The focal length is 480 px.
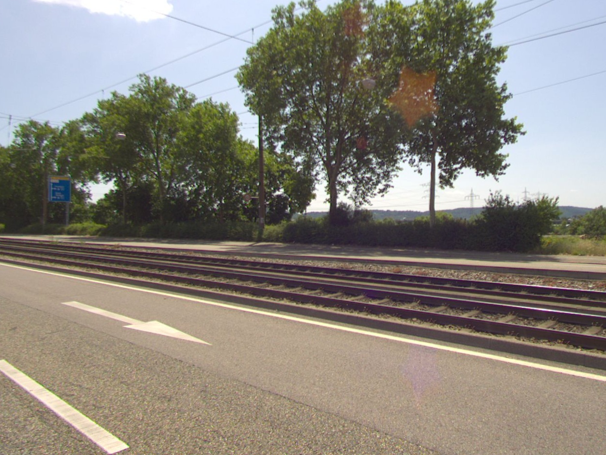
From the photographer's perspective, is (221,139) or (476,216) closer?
(476,216)

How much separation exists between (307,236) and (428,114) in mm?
14015

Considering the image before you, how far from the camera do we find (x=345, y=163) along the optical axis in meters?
37.6

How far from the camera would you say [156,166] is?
54.5 meters

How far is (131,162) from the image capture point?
160 feet

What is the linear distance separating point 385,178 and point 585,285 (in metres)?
23.2

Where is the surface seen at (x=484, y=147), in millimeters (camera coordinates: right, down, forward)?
(10308, -4403, 26410)

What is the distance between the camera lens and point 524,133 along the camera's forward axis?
27.8 metres

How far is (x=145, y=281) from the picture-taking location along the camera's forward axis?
1363cm

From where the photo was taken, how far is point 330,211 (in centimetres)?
3634

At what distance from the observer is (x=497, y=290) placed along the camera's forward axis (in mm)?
10964

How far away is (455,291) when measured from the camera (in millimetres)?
9681

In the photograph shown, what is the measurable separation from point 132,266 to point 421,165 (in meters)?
22.2

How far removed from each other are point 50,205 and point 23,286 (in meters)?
74.7

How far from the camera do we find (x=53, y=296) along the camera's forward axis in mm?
10659

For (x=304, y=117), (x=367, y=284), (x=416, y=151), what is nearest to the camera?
(x=367, y=284)

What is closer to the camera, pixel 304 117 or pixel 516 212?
pixel 516 212

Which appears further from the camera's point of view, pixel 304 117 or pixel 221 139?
pixel 221 139

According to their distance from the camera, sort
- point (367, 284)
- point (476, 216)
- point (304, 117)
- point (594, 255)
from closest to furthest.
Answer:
point (367, 284) < point (594, 255) < point (476, 216) < point (304, 117)

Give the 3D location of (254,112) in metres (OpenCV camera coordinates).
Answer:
(-3.25, -7.64, 33.57)

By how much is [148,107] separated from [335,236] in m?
27.0

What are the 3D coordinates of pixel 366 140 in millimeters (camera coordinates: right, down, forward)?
(4378, -5727, 32466)

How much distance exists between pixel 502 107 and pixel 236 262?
16470 mm
